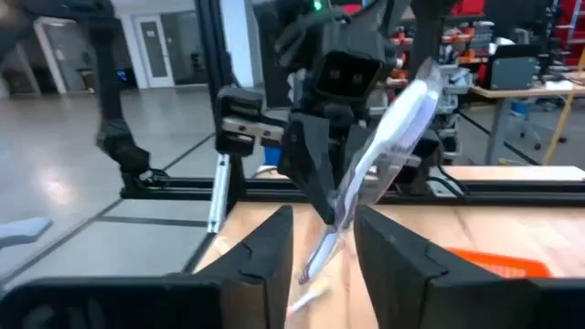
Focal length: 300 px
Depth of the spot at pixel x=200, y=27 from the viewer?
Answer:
The depth is 49.5 cm.
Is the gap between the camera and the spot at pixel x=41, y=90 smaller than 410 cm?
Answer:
No
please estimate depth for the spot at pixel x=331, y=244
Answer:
Somewhere near 18.5 cm.
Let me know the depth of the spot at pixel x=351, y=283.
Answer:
The spot at pixel x=351, y=283 sits about 39.7 cm away.
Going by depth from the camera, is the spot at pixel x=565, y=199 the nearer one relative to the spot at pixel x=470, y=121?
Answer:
Yes
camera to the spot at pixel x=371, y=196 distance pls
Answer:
I'd say 16.1 cm.
